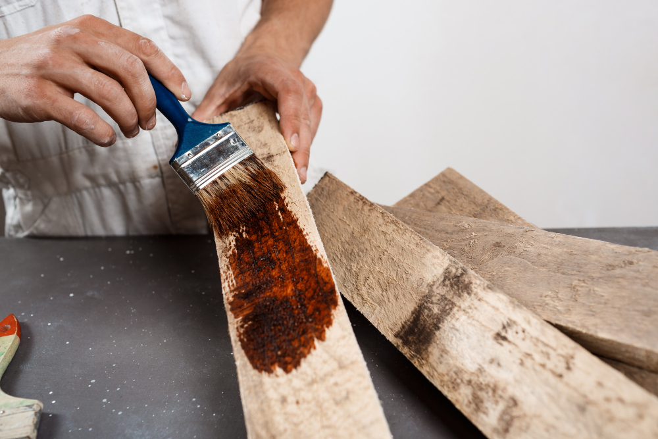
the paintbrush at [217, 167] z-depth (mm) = 430
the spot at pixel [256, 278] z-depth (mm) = 384
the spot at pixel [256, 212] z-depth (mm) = 419
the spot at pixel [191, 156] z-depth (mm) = 434
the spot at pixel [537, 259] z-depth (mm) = 388
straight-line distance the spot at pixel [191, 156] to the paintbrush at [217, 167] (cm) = 2.5
